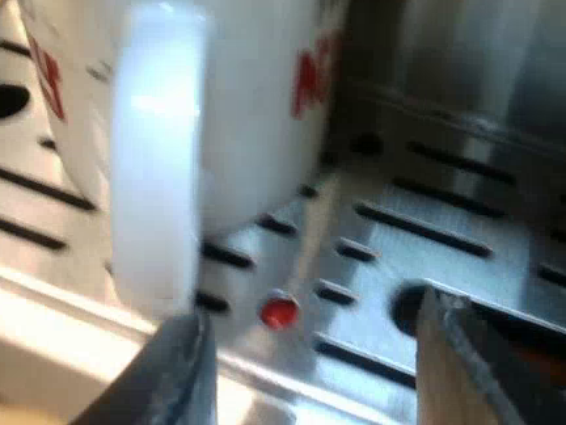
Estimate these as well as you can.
What's the range from the camera to the tray located at column 468, row 238?
Answer:
About 10 inches.
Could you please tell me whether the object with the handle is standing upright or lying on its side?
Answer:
It is standing upright.
How far back from point column 30, row 325 is point column 367, row 78 along the optical axis?
Answer:
About 3 inches.
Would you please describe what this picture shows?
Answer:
A white mug with red lettering sits on a slotted metal tray that has a small red dot in one of its holes, with dark gripper fingers at the bottom edge of the view.
